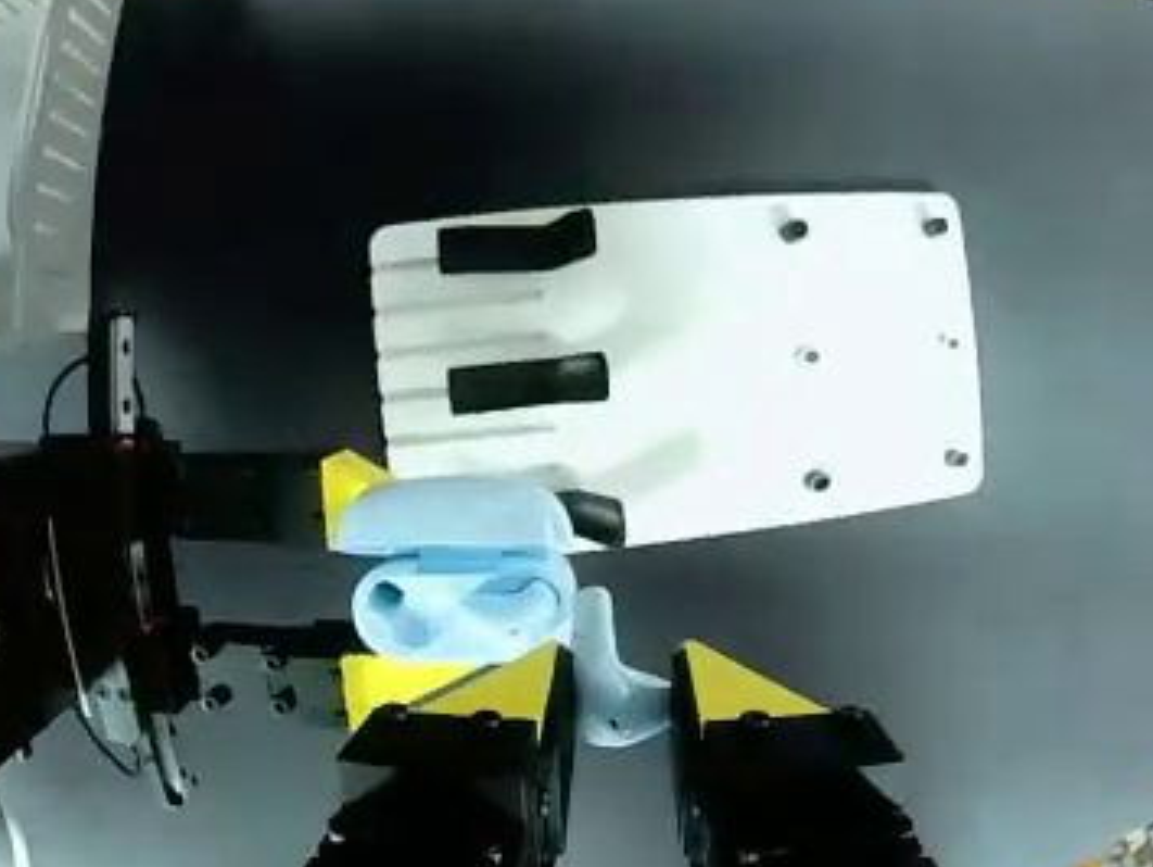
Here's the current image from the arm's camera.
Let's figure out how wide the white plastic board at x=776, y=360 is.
0.159 metres

